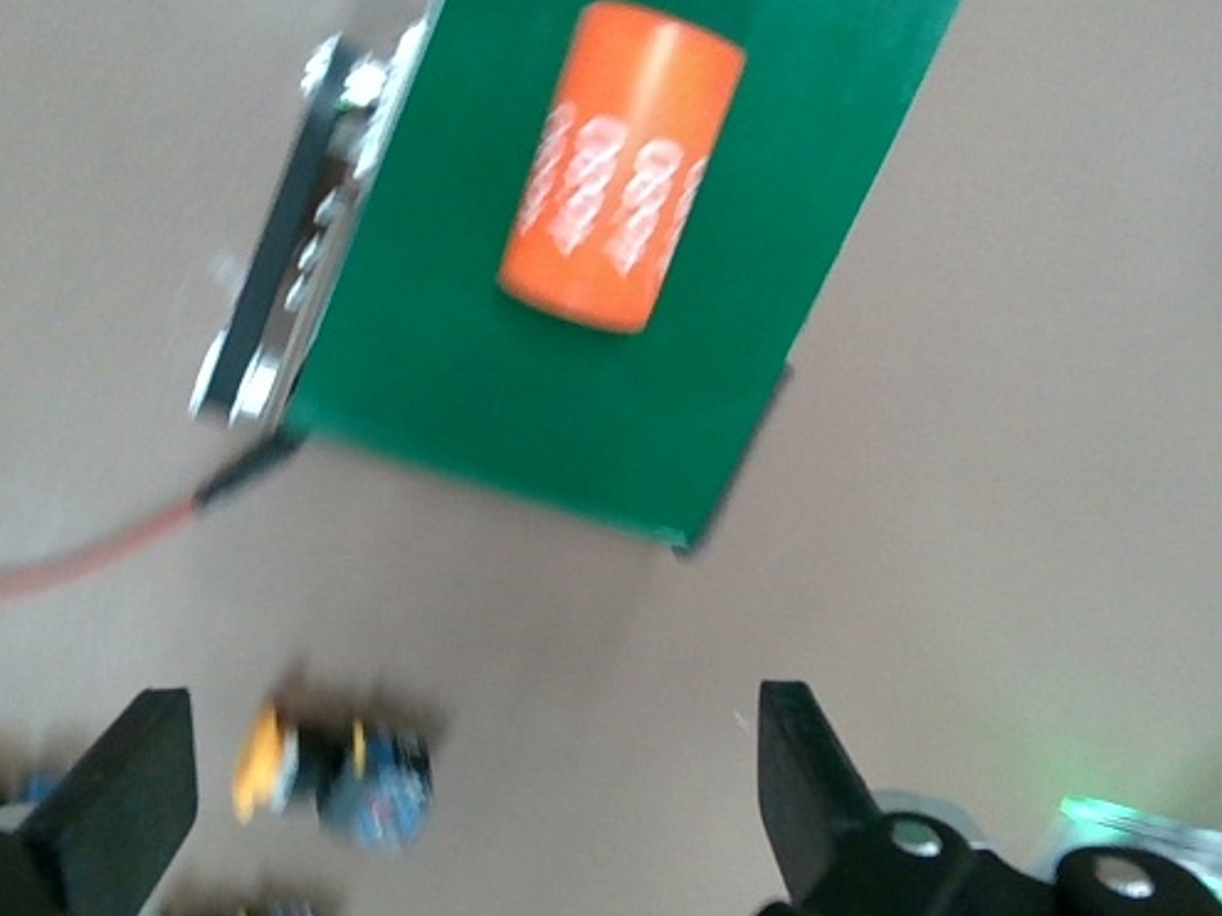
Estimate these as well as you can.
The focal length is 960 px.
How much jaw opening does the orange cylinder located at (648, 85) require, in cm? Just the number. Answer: 4.6
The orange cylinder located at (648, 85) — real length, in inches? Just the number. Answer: 3.5
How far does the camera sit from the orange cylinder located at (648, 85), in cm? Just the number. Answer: 25.5
